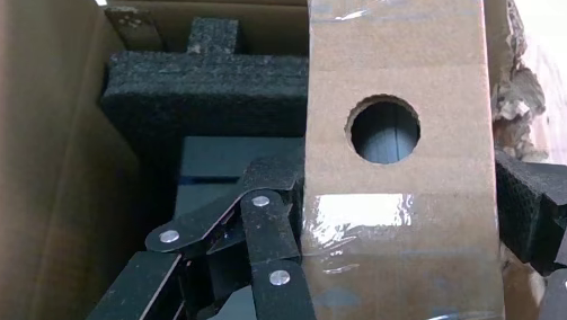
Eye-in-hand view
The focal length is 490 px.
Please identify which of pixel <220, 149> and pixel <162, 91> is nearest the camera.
The closer one is pixel <162, 91>.
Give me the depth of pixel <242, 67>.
16 inches or so.
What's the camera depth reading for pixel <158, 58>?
It's roughly 16 inches from the lens.
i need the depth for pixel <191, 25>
17 inches.
